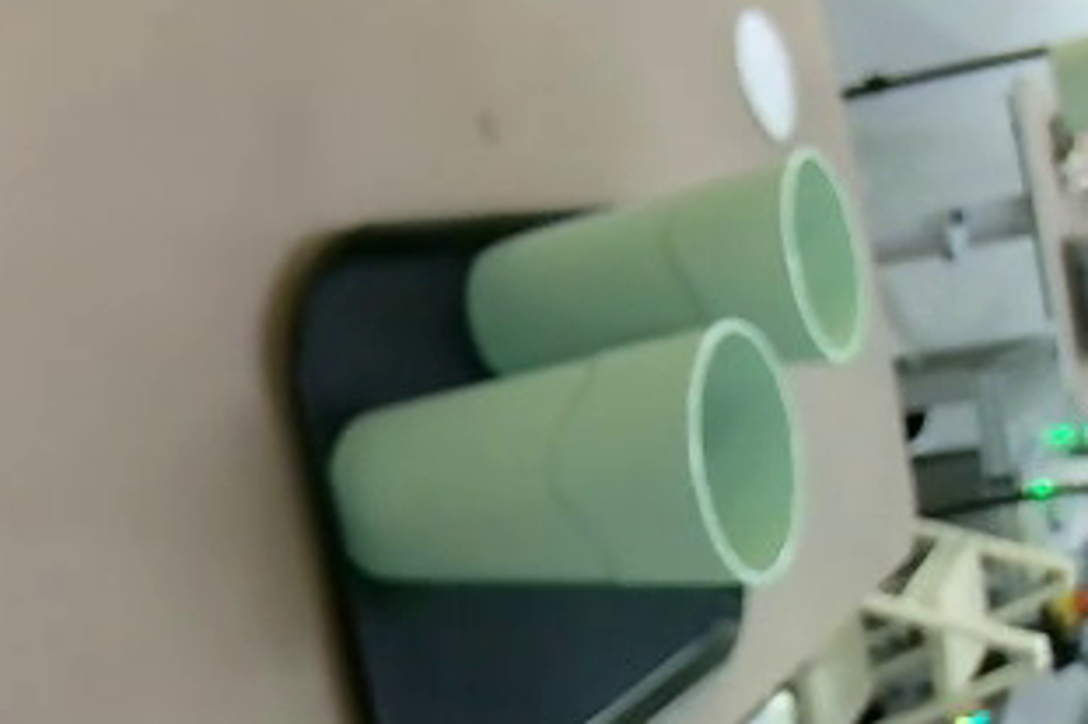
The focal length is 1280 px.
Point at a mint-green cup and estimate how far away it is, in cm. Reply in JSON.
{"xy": [624, 466], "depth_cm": 39.4}
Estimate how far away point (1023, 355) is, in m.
2.568
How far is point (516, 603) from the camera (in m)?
0.574
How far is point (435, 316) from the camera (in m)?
0.546
